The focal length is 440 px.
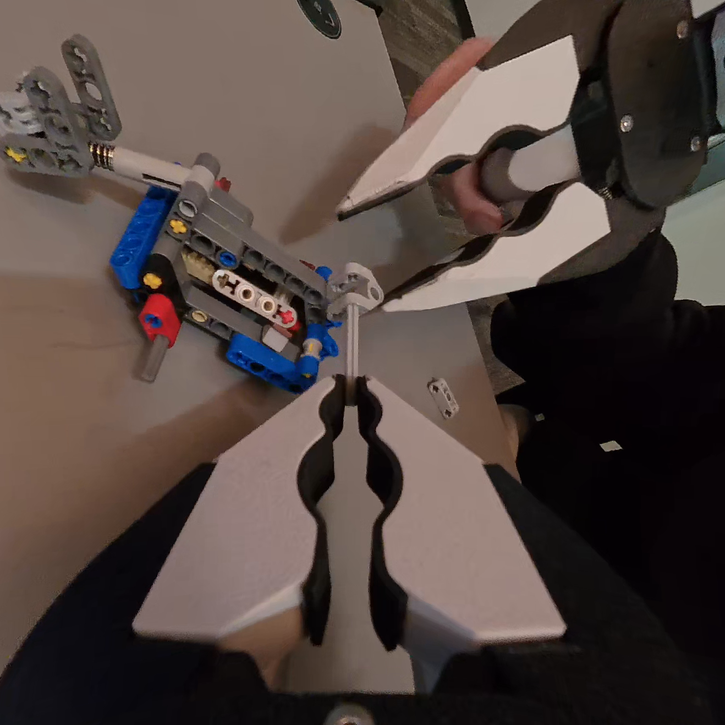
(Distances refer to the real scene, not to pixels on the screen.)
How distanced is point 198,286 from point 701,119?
21.2 centimetres

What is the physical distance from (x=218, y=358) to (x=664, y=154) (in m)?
0.196

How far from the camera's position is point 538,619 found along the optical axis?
0.201 ft

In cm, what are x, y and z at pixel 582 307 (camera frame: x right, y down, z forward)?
(15.9, -3.6, 33.4)

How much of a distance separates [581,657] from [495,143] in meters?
0.172

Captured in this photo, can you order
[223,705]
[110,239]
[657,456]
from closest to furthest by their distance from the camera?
[223,705] → [110,239] → [657,456]

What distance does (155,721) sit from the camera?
44 mm

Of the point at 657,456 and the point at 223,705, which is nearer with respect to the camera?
the point at 223,705

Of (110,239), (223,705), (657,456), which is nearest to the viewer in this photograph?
(223,705)

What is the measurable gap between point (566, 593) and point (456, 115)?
150 mm

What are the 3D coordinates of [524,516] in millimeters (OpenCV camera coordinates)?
(31, 30, 81)

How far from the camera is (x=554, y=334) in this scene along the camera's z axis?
13.97 inches

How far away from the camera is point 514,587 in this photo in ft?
0.218

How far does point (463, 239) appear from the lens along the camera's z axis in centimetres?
174.8

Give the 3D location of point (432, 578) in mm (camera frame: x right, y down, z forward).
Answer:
(11, 36, 68)

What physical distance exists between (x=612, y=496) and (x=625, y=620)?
1.031 ft

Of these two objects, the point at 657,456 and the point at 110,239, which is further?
the point at 657,456

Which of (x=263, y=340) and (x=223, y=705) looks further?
(x=263, y=340)

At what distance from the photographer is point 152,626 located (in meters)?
0.059

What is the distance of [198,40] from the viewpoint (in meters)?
0.214

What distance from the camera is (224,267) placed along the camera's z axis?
0.149 m

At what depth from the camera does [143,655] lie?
5.5 cm

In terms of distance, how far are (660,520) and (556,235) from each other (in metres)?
0.234
